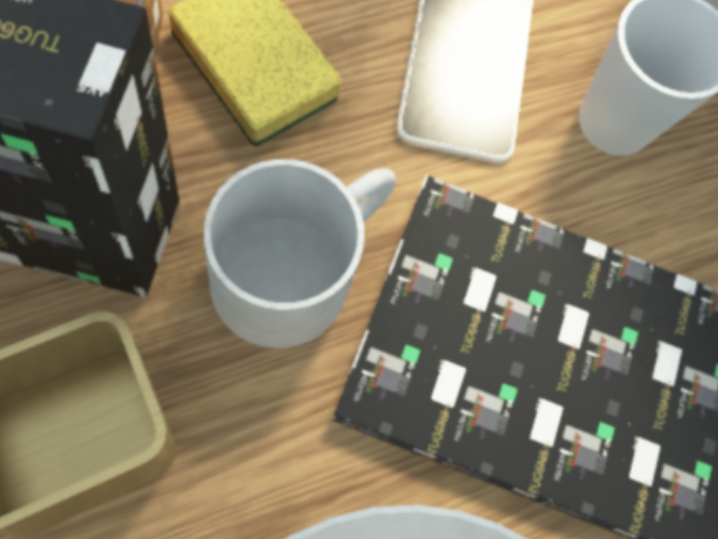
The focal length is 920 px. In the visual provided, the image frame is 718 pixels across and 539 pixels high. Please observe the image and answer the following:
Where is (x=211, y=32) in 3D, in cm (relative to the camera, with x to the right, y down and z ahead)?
(-8.8, -14.2, 54.7)

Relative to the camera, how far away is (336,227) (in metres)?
0.51

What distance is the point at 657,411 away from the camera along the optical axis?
1.695 ft

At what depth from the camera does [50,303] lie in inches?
20.25

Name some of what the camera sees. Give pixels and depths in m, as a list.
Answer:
- cup (670, 57): 0.549 m
- bin (50, 426): 0.492 m
- mug (286, 248): 0.534 m

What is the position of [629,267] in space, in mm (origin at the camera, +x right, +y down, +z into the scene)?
(160, -1, 541)

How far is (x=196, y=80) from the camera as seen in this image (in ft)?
1.85

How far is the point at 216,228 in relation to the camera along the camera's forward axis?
0.48 m

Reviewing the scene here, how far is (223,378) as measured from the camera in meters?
0.51

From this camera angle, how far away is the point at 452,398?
506mm

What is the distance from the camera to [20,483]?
483mm
